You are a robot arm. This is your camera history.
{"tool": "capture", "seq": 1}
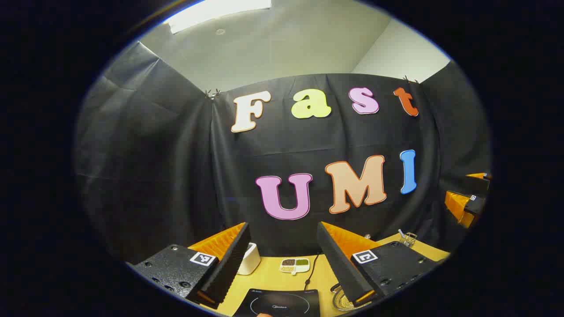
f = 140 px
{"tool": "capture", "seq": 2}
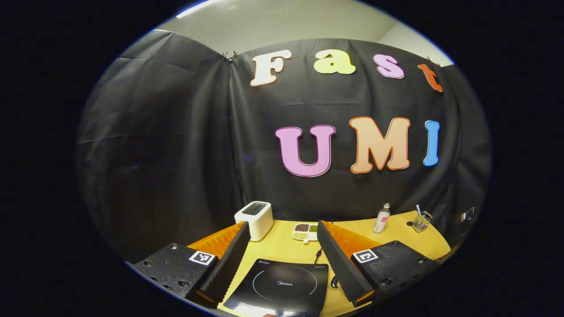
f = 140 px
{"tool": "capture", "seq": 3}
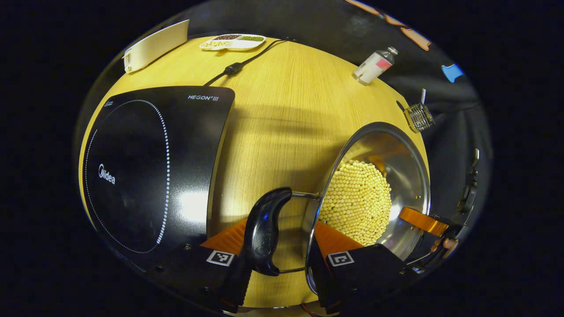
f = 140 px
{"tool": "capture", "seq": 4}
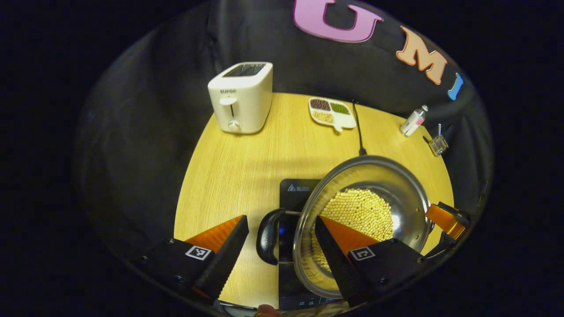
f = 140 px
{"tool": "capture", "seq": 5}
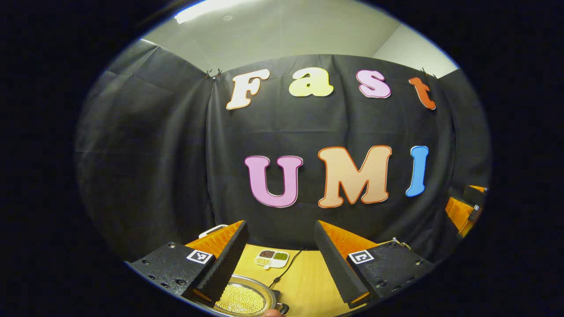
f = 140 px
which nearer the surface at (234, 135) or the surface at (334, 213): the surface at (334, 213)
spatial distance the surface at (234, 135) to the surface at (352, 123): 24 inches
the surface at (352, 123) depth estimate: 22 inches
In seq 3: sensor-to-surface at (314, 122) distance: 8 inches
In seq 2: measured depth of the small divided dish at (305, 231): 25 inches
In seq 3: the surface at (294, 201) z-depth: 6 inches
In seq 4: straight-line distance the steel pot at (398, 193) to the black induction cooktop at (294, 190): 8 inches
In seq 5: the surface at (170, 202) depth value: 19 inches
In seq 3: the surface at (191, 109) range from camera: 4 inches
